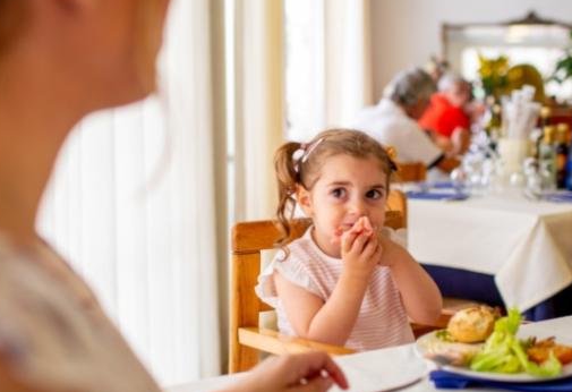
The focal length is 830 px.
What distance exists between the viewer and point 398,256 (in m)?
1.79

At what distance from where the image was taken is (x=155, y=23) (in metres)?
0.61

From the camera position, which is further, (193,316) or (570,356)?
(193,316)

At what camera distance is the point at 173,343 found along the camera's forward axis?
326 centimetres

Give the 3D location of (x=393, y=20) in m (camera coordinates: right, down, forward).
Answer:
(0.98, -1.59, 7.54)

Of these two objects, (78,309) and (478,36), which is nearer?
(78,309)

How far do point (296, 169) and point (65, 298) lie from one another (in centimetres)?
148

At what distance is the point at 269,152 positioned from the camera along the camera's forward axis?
4240 millimetres

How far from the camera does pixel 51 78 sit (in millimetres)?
517

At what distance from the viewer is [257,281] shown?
1883 millimetres

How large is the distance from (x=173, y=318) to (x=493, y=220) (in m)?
1.28

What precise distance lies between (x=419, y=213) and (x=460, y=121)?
2.49 m

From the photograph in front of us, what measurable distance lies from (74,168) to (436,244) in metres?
1.33

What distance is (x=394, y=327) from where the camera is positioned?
6.17 ft

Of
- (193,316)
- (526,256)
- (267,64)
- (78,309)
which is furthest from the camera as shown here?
(267,64)

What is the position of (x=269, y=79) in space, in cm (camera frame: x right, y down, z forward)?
(-9, -59, 422)

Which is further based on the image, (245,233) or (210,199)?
(210,199)

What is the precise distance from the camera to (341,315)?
163cm

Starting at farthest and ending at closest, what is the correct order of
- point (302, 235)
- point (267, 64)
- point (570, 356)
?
point (267, 64)
point (302, 235)
point (570, 356)

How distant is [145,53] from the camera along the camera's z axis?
59cm

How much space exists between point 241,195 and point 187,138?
77 centimetres

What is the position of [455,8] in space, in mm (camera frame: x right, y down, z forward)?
(1508, -1664, 7360)

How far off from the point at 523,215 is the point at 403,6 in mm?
5032
